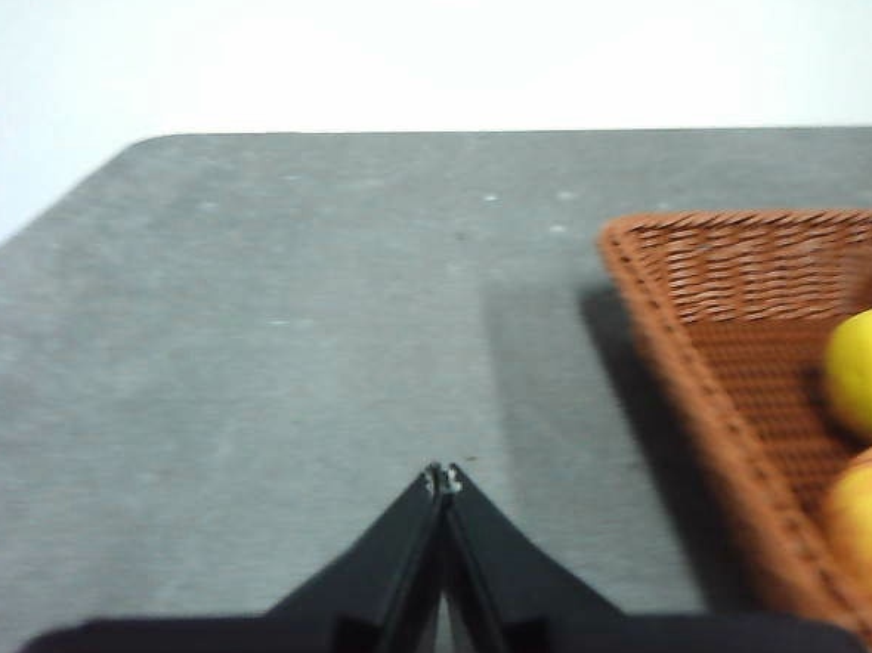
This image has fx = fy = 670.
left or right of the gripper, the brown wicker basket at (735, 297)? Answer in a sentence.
I'm going with right.
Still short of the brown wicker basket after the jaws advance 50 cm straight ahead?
Nope.
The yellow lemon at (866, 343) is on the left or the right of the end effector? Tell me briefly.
Should be right.
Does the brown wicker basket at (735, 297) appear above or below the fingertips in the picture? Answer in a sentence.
In the picture, the brown wicker basket at (735, 297) is above the fingertips.
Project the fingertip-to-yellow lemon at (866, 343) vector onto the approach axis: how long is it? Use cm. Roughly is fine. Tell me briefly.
The yellow lemon at (866, 343): 15 cm.
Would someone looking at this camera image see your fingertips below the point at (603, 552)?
Nope.
